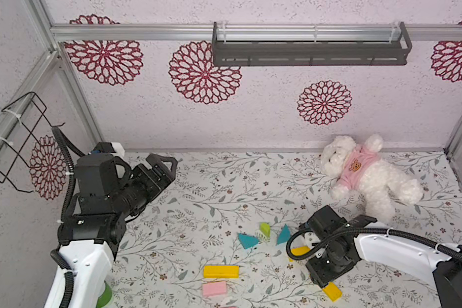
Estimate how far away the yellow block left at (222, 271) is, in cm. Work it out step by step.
Physical size: about 10.1 cm
Edge pixels: (202, 271), (241, 271)
Size in pixels = 241 - 202 = 39 px
Focal length: about 370 px
Depth = focal length * physical size / size in pixels = 370 * 10.1 / 39 = 95.8 cm
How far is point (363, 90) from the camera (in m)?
1.11
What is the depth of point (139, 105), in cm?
113.5
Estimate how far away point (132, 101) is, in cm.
112.5
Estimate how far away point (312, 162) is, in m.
1.21
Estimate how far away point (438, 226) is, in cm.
105.1
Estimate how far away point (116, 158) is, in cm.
61.1
